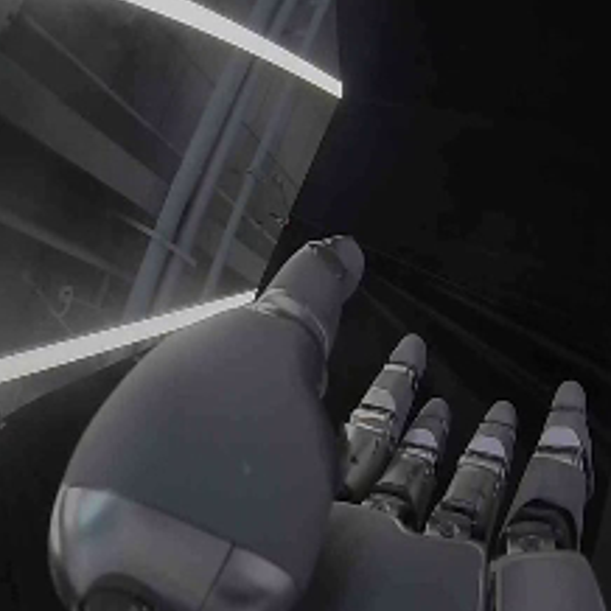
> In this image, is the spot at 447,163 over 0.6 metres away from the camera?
yes
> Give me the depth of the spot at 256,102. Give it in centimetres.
280.7
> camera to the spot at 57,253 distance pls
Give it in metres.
2.213
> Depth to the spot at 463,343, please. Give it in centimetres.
110.2
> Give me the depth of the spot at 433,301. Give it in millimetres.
1203
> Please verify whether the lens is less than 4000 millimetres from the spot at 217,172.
yes
